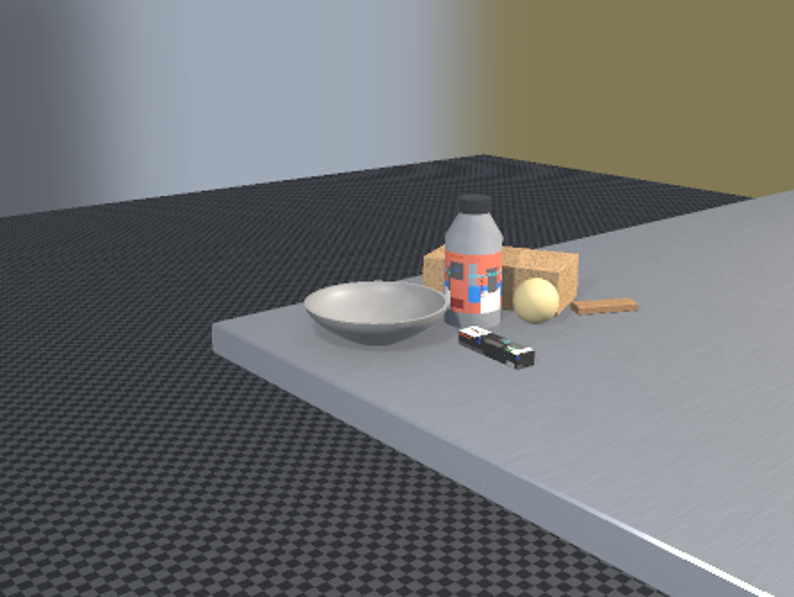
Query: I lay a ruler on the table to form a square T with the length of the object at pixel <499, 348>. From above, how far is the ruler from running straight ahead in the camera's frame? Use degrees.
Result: 55°
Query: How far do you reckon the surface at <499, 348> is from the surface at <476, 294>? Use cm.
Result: 8.9 cm
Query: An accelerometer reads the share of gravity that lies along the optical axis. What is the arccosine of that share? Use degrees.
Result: 73°
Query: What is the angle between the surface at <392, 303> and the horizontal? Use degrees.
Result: 39°
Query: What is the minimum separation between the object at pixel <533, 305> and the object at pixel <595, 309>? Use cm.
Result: 3.1 cm
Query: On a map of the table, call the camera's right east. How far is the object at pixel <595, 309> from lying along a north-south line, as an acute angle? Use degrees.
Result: 77°
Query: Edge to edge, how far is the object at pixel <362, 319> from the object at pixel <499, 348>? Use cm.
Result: 1.9 cm
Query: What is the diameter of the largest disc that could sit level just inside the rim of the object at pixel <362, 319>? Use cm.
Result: 12.2 cm
